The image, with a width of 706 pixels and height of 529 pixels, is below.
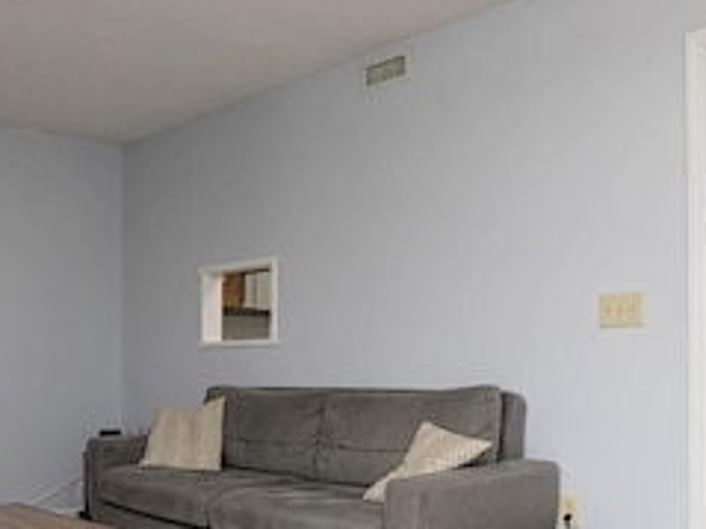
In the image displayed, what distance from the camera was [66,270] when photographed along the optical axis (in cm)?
568

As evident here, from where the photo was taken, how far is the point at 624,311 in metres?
3.51

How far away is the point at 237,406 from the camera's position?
4629 mm

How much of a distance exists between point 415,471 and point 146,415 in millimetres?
2701

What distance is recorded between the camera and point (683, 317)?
3340mm

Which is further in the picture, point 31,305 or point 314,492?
point 31,305

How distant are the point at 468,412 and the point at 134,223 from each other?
307 centimetres

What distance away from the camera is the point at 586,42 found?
3748mm

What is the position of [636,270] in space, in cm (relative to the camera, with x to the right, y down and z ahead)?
(99, 5, 350)

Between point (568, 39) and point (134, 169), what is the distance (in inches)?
124

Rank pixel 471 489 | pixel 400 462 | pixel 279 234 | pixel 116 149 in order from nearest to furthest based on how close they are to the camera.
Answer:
pixel 471 489
pixel 400 462
pixel 279 234
pixel 116 149

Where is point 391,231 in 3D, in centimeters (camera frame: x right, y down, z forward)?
(15, -13, 436)

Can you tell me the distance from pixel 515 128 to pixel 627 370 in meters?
1.09

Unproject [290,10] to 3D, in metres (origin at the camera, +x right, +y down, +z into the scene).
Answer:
(-0.29, -1.02, 3.94)

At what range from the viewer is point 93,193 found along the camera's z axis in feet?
19.4

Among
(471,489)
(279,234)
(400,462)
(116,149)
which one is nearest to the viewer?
(471,489)

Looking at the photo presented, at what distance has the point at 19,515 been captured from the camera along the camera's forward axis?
10.6ft

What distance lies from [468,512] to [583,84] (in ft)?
5.51

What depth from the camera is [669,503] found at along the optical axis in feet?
10.8

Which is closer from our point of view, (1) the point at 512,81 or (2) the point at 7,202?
(1) the point at 512,81

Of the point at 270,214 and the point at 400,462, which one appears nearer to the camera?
the point at 400,462

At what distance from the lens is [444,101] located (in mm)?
4191

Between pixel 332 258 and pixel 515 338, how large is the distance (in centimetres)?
114
